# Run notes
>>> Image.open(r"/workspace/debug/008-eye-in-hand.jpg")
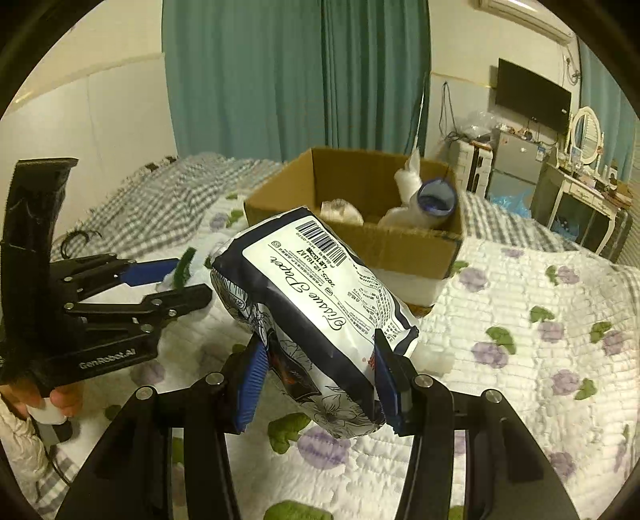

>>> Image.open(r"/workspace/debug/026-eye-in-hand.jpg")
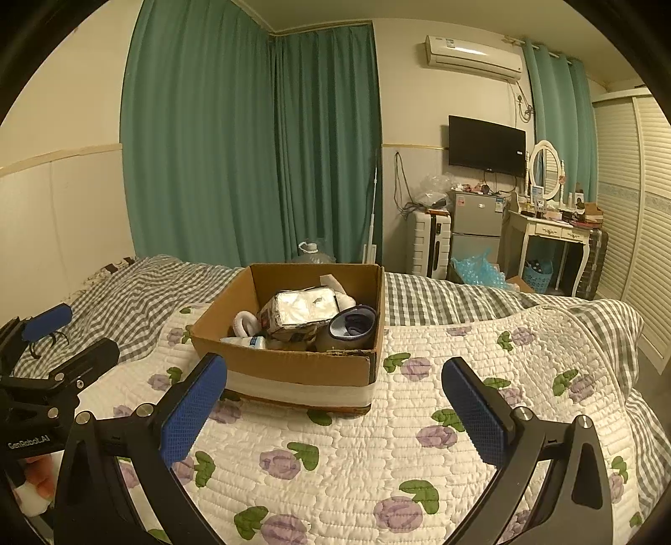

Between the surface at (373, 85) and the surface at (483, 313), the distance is 215.3 cm.
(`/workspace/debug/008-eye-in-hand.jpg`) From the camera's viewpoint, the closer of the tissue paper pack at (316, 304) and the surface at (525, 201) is the tissue paper pack at (316, 304).
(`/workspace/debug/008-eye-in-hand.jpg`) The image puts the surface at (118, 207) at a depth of 54.1 cm.
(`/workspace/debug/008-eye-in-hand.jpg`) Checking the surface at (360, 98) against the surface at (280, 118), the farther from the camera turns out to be the surface at (360, 98).
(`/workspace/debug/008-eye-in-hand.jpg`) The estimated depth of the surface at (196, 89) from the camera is 77.9 cm.
